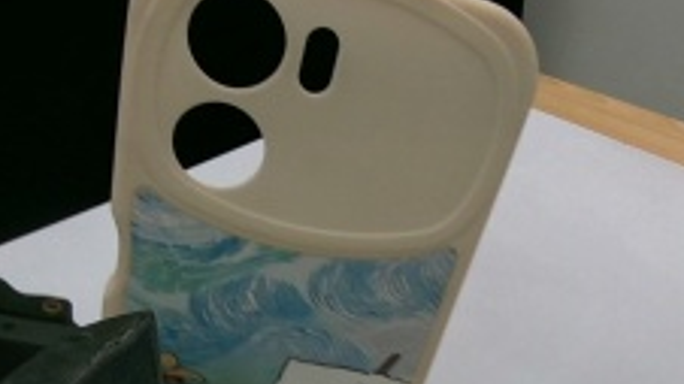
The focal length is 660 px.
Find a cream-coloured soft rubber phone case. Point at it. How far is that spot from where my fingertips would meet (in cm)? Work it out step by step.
Where the fingertips would meet: pixel (462, 330), depth ≈ 11.2 cm
Cream-coloured soft rubber phone case: pixel (292, 267), depth ≈ 14.6 cm
Ahead = object depth - fingertip depth = 14.6 - 11.2 = 3.4 cm
Right of the fingertips ≈ -3.5 cm
Down from the fingertips ≈ -1.2 cm
Distance = sqrt(ahead^2 + right^2 + down^2) = sqrt(3.4^2 + (-3.5)^2 + (-1.2)^2) = 5.0 cm
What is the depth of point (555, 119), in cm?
51.1
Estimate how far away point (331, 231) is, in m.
0.143
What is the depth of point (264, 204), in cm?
13.8
